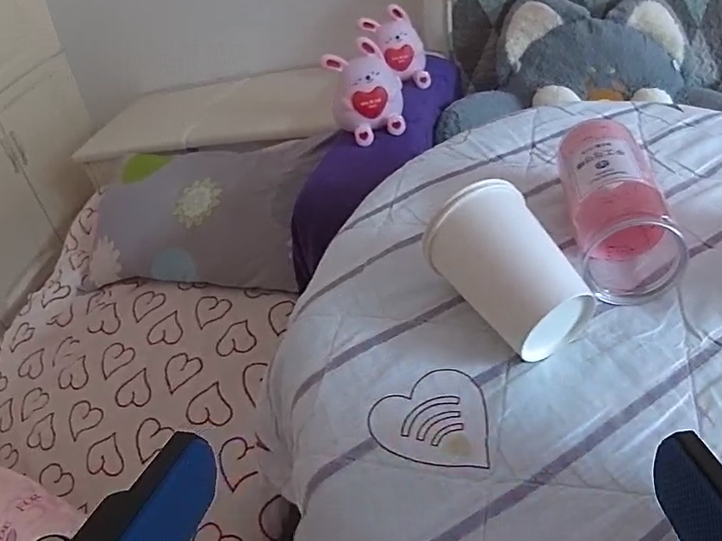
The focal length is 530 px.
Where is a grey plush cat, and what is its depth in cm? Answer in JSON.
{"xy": [555, 56], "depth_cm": 92.5}
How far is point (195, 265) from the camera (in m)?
1.033
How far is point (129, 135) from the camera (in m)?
1.316
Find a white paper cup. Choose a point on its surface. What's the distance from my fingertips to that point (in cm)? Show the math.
Where the fingertips would meet: at (430, 422), depth ≈ 13.1 cm
White paper cup: at (483, 239), depth ≈ 29.4 cm
Ahead = object depth - fingertip depth = 29.4 - 13.1 = 16.3 cm
Right of the fingertips ≈ 2.9 cm
Down from the fingertips ≈ -5.9 cm
Total distance = √(ahead² + right² + down²) = √(16.3² + 2.9² + (-5.9)²) = 17.6 cm
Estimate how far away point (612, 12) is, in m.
0.905
